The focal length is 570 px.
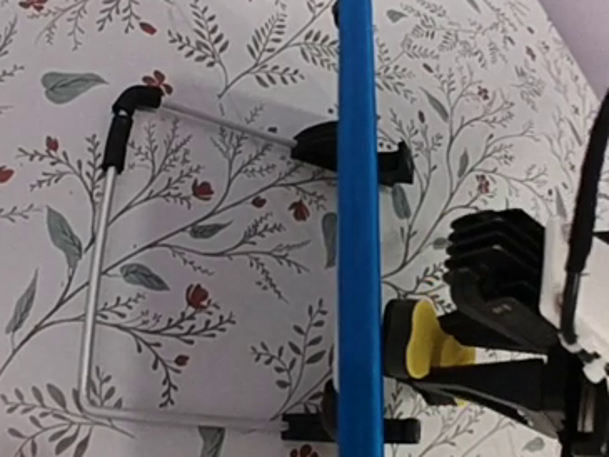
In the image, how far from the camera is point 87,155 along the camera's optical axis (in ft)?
0.81

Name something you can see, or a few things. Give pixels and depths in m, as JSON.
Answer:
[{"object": "eraser", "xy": [414, 341], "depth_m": 0.254}]

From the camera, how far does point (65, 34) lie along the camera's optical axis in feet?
0.85

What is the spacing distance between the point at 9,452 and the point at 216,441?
90mm

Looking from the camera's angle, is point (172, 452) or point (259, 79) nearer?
point (172, 452)

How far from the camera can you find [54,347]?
0.21 meters

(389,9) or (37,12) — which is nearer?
(37,12)

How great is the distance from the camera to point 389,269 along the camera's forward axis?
1.063 feet

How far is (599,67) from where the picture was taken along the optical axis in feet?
2.02

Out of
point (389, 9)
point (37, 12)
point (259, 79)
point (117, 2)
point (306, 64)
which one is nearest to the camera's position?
point (37, 12)

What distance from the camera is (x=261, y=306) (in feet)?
0.89

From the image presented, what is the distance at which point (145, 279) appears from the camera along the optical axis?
0.804 feet

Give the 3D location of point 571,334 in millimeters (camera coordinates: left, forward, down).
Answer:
(-82, 159, 32)

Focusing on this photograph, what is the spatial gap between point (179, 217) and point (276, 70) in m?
0.12

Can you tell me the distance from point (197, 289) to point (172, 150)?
6.9 centimetres

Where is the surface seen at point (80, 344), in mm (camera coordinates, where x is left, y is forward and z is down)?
(93, 220, 47)

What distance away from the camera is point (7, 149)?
22.7cm

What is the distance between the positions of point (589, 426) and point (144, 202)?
0.21 metres
